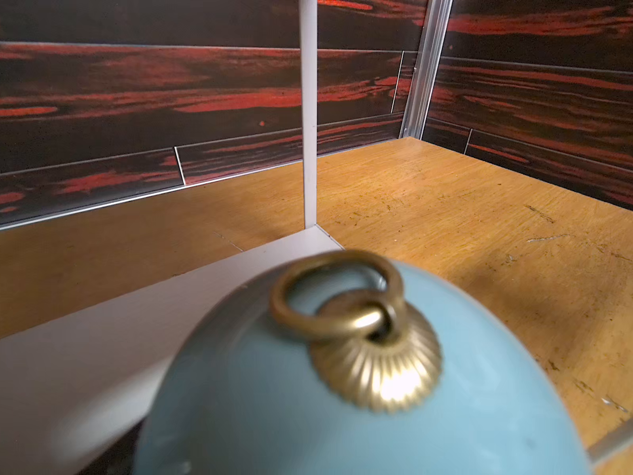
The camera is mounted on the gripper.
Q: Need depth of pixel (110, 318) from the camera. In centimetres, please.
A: 15.1
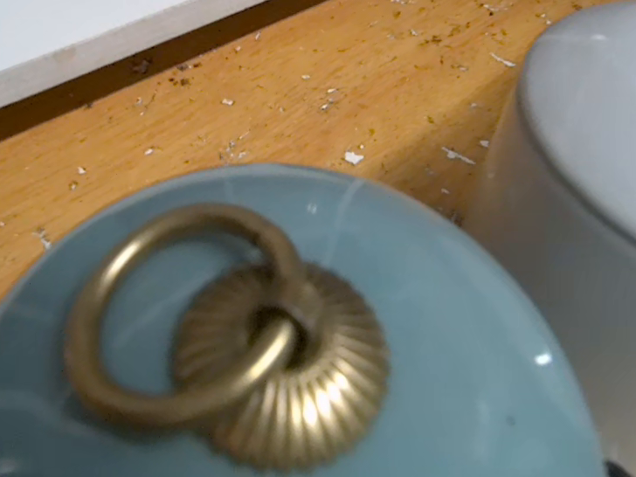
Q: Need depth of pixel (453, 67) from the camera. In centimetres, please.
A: 23.7
